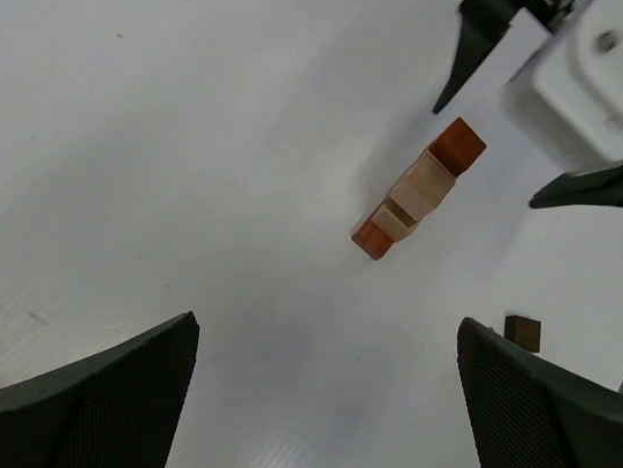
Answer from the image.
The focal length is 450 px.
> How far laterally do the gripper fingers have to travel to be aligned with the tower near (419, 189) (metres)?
It's 0.057 metres to the right.
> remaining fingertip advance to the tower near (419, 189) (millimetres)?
It's 162 millimetres.
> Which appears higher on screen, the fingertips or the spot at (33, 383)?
The fingertips are higher in the shot.
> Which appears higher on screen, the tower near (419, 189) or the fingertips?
The tower near (419, 189) is higher in the image.
